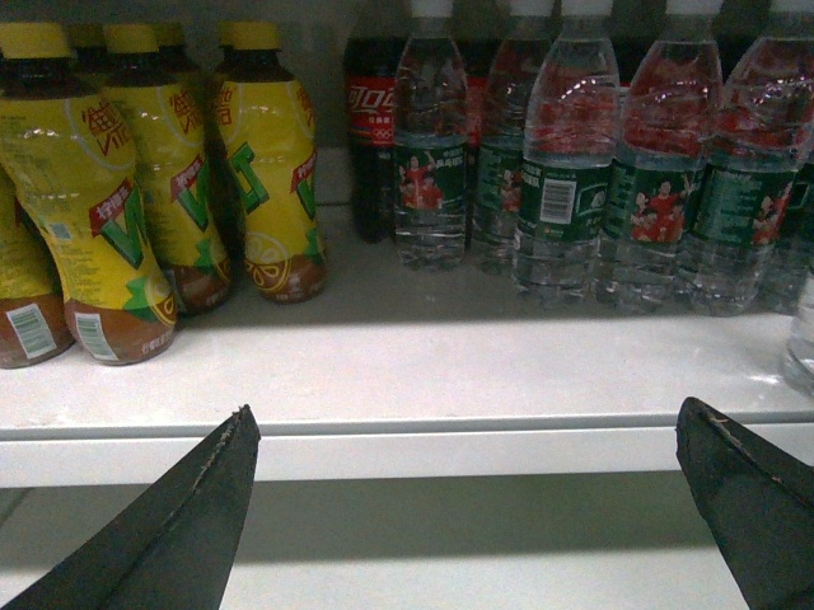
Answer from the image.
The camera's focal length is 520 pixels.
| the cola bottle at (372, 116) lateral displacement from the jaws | Left: 4.7 cm. |
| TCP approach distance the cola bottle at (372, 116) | 41.2 cm. |
